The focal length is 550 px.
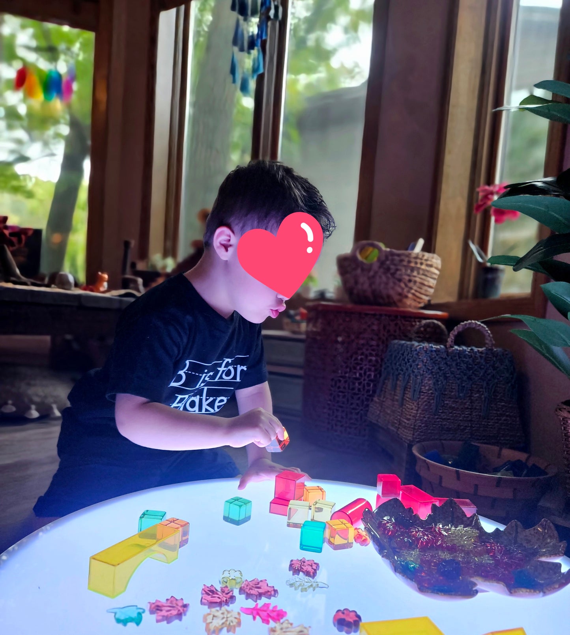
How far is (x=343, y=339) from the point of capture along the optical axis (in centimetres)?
186

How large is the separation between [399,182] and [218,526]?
189 centimetres

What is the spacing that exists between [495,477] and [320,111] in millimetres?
2271

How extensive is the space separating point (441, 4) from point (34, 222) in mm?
3137

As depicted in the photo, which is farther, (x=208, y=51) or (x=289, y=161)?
(x=208, y=51)

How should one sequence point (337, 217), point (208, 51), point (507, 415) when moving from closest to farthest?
point (507, 415) < point (337, 217) < point (208, 51)

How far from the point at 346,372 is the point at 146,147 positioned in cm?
259

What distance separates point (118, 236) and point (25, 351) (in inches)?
40.5

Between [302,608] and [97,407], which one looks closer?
[302,608]

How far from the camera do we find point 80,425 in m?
0.99

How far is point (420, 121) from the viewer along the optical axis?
220 centimetres

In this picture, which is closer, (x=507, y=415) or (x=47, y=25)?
(x=507, y=415)

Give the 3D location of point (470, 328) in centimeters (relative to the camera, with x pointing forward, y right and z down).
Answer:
(185, 63, 4)

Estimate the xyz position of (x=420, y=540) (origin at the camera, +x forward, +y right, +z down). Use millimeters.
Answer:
(603, 149, 244)

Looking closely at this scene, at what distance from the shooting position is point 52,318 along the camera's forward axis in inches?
80.4

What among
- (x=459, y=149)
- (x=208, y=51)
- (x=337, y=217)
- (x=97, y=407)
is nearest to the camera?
(x=97, y=407)

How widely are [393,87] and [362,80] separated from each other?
41 centimetres

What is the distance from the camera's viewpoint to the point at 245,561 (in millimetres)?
579

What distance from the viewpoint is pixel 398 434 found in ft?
4.99

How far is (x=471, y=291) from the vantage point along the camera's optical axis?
2.13m

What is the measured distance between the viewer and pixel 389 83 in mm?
2316

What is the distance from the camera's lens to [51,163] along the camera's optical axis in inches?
157

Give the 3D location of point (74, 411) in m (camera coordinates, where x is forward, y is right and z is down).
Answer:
(0.99, -0.38, 0.17)
